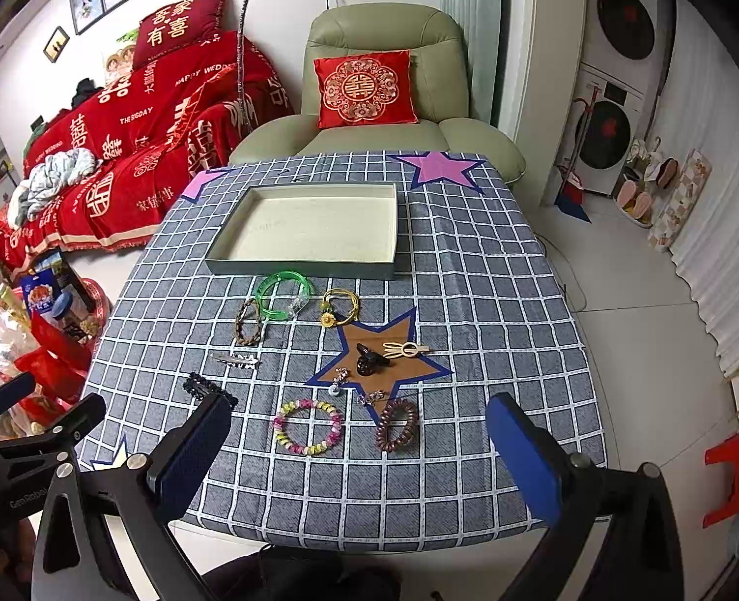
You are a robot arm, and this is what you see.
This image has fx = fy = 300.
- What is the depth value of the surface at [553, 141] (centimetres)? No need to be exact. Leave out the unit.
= 111
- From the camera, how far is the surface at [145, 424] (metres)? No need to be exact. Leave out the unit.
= 0.29
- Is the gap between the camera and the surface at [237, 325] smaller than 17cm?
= No.
